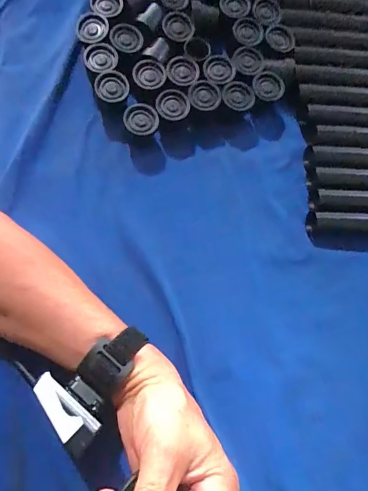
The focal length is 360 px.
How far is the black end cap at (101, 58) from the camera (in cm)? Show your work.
Edge pixels: (83, 58), (118, 58)
True size ≈ 3.7 cm
Size in the image = 118 − 83 = 35 px
Distance from the camera = focal length × true size / size in the image = 360 × 3.7 / 35 = 38.1 cm
